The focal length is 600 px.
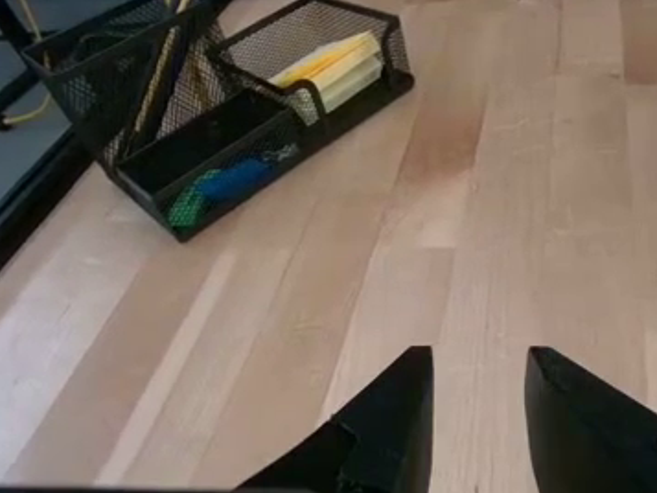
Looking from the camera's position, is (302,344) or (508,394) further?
(302,344)

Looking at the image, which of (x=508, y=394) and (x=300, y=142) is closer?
(x=508, y=394)

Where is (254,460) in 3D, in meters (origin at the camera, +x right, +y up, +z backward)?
(-0.031, -0.093, -0.262)

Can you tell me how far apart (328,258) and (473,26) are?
27.1 cm

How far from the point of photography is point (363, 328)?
298 mm

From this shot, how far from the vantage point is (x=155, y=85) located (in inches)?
15.89

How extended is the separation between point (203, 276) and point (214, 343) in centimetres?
5.2

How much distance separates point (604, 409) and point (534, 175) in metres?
0.29

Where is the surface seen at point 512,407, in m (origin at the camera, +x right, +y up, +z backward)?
(0.079, -0.069, -0.244)

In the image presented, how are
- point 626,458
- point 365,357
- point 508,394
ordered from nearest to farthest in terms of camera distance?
point 626,458
point 508,394
point 365,357

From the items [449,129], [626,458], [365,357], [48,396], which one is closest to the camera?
[626,458]

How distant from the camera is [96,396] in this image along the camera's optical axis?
12.36 inches

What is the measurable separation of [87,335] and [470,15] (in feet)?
1.27

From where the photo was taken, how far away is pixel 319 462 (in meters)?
0.06

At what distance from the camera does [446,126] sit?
1.314 ft

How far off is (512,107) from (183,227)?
0.748 ft

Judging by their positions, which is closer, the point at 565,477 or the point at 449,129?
the point at 565,477

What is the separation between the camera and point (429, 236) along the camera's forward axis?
331 mm

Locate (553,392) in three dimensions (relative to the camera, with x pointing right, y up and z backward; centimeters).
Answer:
(3.2, -2.1, -8.2)

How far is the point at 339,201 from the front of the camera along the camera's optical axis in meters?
0.37

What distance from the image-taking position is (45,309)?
1.221 ft

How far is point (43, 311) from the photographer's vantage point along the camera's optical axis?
0.37m

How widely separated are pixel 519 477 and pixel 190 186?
25.0cm
